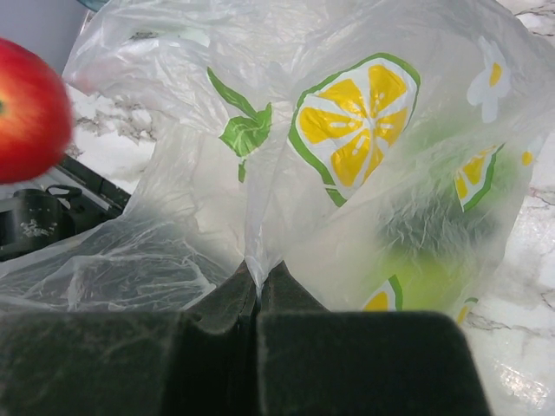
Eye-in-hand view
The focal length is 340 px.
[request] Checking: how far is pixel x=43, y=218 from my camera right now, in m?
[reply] About 0.398 meters
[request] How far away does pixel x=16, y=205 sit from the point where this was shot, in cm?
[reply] About 38.7 centimeters
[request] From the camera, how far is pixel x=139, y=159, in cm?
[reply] About 49.9 centimeters
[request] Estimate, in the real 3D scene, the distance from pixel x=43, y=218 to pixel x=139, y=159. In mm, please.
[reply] About 151 millimeters
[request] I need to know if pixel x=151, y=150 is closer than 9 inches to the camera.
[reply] No
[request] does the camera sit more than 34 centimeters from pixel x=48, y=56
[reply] Yes
